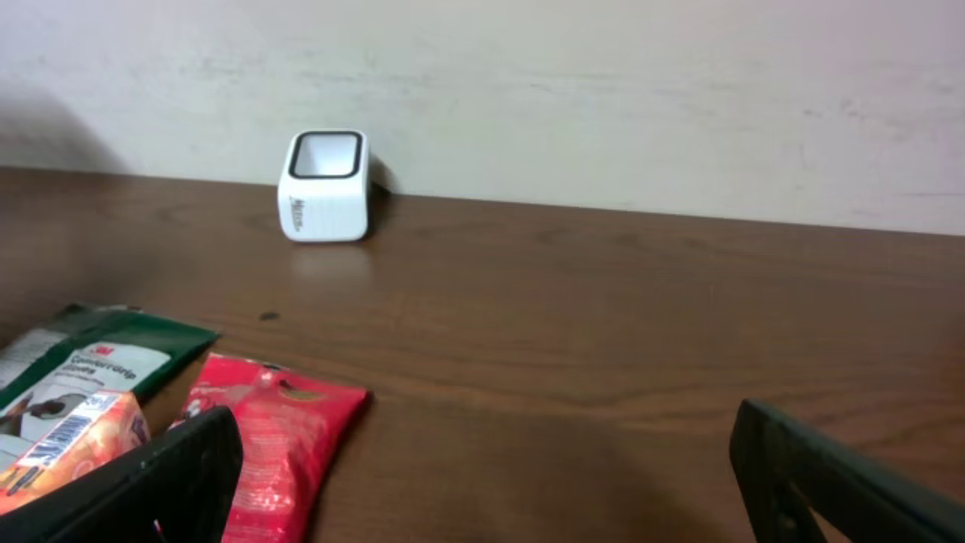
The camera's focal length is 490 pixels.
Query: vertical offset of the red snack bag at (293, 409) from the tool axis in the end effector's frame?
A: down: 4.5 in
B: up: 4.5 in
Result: A
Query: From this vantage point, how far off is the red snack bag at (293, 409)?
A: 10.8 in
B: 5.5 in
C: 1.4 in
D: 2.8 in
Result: A
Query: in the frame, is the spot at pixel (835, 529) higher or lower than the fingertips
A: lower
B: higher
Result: A
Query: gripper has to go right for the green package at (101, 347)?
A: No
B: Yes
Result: A
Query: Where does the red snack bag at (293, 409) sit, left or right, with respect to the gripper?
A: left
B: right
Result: A
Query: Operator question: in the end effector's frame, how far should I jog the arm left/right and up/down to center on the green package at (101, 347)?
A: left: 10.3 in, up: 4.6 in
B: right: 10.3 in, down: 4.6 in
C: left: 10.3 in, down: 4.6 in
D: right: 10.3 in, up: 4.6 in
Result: C
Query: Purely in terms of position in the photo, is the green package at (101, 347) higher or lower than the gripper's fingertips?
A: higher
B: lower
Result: A
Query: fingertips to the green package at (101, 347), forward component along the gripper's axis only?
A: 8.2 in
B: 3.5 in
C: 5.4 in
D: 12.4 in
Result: A
